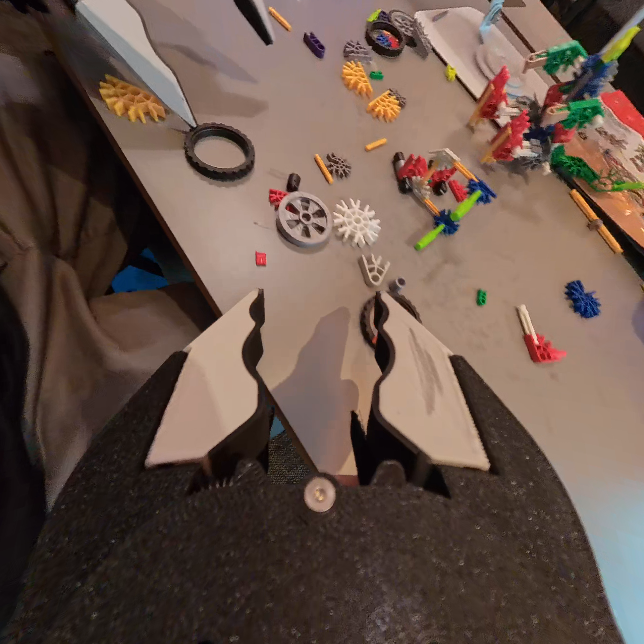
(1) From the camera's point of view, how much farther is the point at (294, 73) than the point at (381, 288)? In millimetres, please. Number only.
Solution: 40
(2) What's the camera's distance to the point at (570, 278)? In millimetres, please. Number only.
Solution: 266
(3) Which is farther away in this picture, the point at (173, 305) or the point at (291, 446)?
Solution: point at (291, 446)
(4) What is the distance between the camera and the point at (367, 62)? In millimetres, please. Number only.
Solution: 266
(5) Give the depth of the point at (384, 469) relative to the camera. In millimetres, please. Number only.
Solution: 59
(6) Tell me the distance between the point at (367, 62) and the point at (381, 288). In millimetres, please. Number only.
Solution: 241
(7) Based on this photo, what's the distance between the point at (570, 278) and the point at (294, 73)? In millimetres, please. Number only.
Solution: 322
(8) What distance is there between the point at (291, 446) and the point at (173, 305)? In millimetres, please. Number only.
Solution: 725
